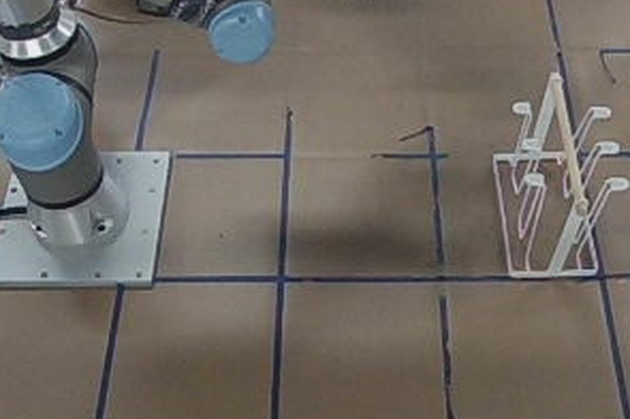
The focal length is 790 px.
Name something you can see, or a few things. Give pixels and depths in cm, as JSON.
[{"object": "white wire cup rack", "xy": [549, 206], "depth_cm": 122.7}]
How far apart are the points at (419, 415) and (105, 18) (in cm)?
95.2
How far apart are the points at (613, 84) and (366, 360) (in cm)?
68.7
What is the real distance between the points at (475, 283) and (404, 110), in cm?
36.2
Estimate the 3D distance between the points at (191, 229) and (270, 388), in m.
0.304
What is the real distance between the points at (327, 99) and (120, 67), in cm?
37.8
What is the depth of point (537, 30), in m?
1.443
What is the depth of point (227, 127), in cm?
133.6
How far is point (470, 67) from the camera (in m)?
1.396
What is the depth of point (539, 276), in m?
1.180
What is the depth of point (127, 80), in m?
1.389
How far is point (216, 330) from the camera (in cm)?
114.1
